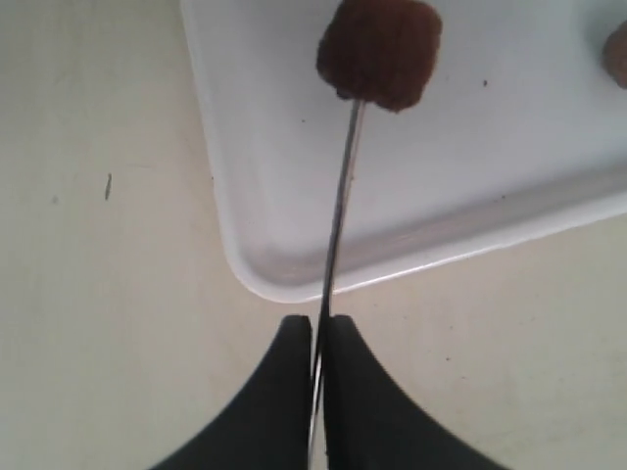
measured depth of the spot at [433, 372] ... 17.3 centimetres
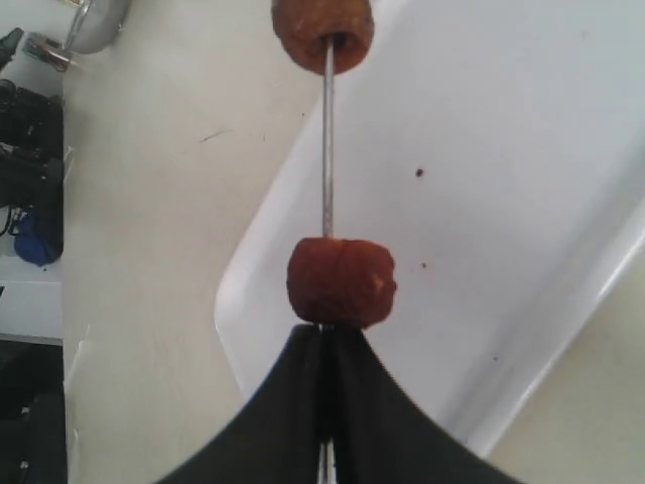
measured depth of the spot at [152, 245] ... 46.8 centimetres
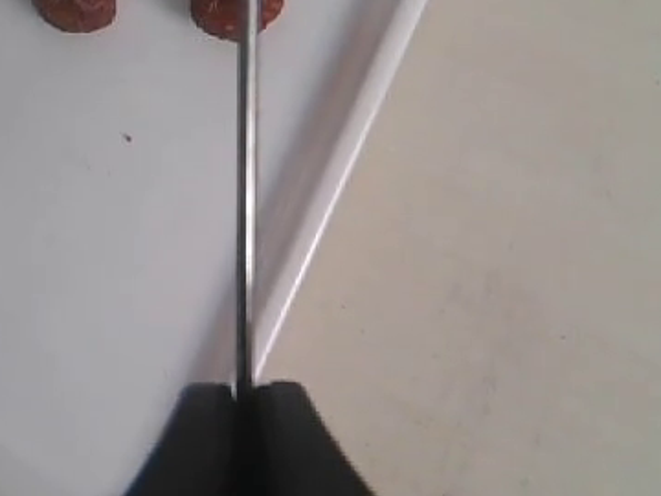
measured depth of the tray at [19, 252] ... 26.3 centimetres
